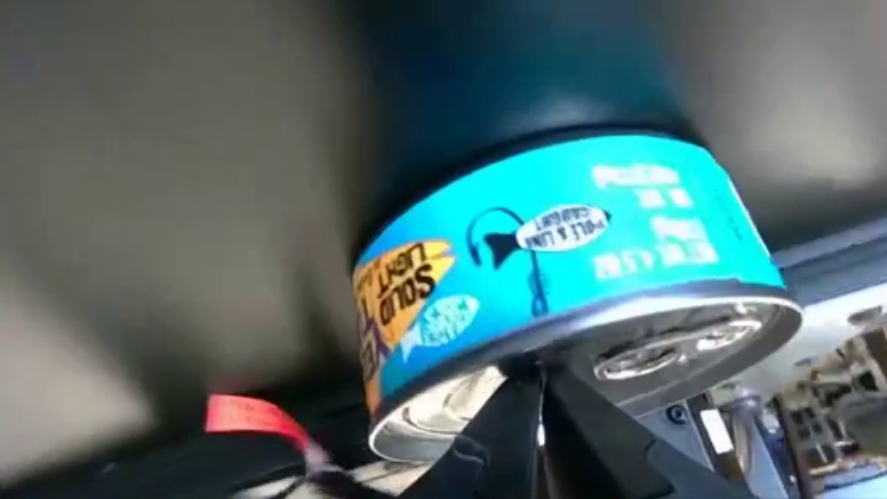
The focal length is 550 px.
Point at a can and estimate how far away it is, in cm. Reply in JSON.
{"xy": [579, 260], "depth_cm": 8.6}
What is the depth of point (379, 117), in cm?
7.8
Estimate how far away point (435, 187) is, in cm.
9.5
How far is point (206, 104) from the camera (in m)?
0.068
